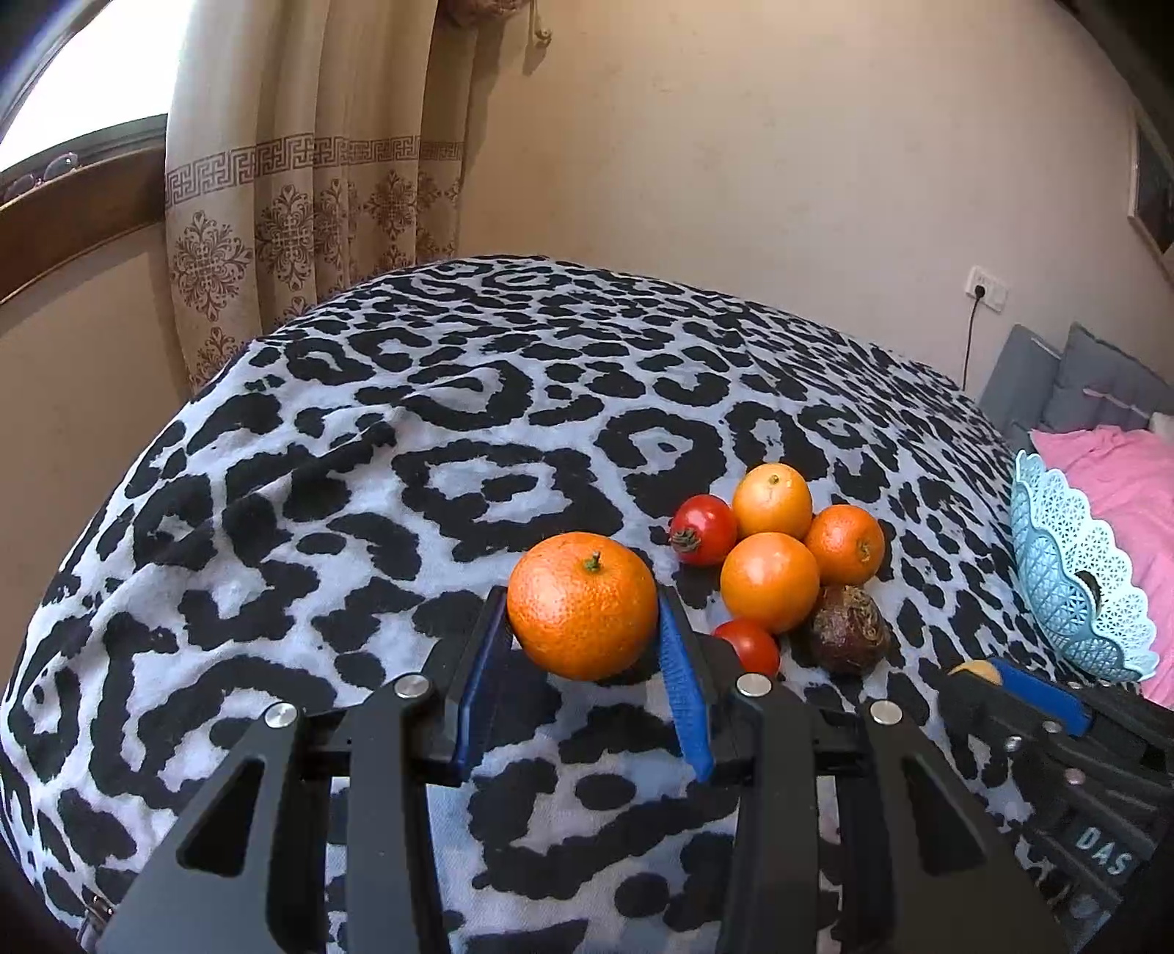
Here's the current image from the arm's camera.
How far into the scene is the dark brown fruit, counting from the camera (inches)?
5.6

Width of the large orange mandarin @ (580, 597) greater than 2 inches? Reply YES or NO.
NO

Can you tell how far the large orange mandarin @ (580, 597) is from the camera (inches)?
4.1

